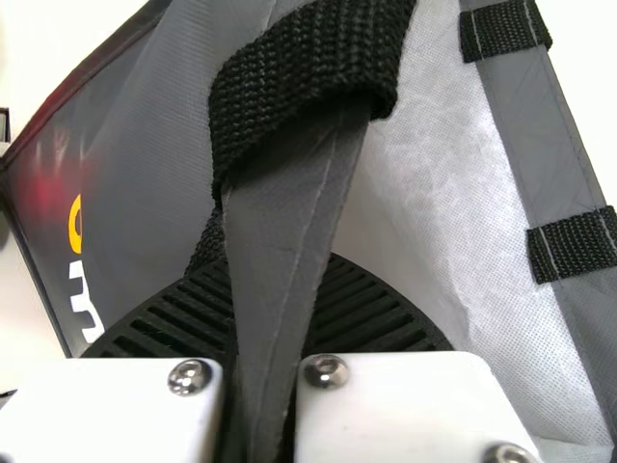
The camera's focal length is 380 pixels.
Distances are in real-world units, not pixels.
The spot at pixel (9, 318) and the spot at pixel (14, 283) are 3.3 cm apart.
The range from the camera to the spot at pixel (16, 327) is 35.0 cm.
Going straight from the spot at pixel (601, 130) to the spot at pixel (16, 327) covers 60.1 cm.
